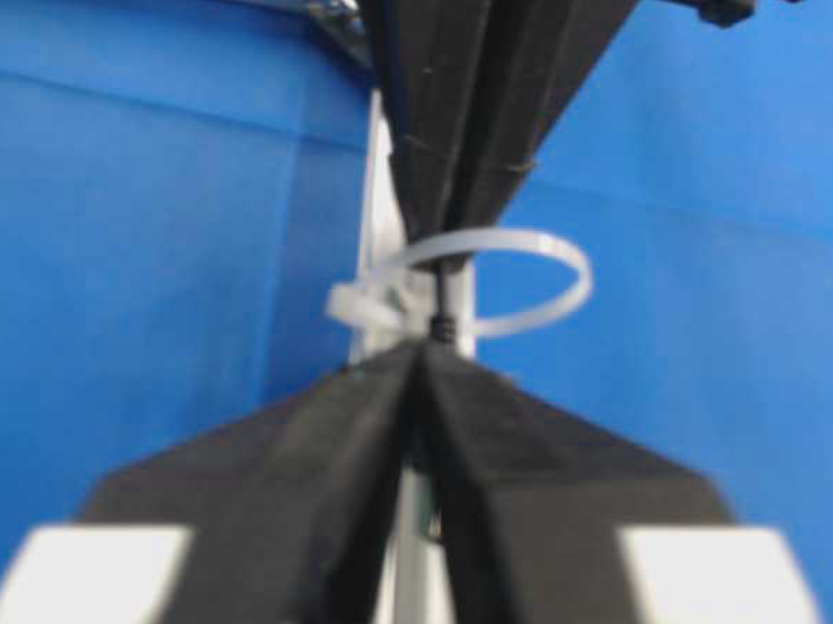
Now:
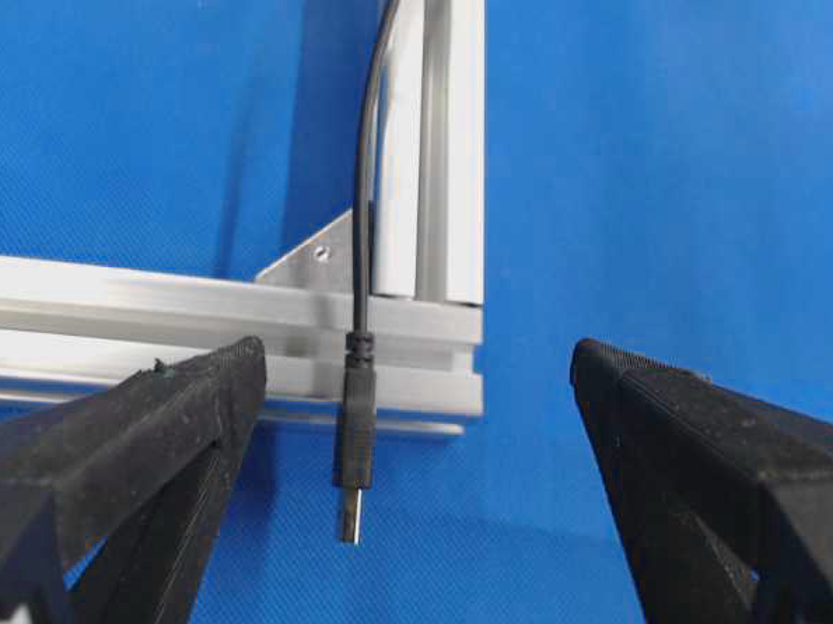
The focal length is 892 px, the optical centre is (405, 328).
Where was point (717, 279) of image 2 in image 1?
out of view
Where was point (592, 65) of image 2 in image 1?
hidden
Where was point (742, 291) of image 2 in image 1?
out of view
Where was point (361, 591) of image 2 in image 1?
out of view
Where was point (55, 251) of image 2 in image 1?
out of view
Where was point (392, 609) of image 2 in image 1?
out of view
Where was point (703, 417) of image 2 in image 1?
on the gripper
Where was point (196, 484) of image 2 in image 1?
on the gripper
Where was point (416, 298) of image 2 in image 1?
out of view
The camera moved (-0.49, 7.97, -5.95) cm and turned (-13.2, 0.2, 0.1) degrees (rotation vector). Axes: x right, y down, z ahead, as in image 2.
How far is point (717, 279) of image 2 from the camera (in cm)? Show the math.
In image 1: out of view, so can't triangulate
Depth ≈ 29.9 cm
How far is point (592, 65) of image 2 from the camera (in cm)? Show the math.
In image 1: hidden, so can't triangulate
Depth ≈ 32.3 cm
